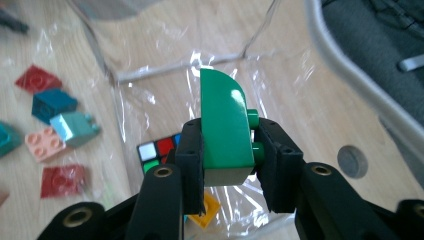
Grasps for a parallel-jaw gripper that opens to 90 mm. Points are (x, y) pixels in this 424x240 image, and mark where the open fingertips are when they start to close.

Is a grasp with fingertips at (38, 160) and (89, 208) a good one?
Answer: No

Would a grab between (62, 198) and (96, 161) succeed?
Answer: No

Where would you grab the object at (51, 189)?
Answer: [[38, 184], [94, 177]]

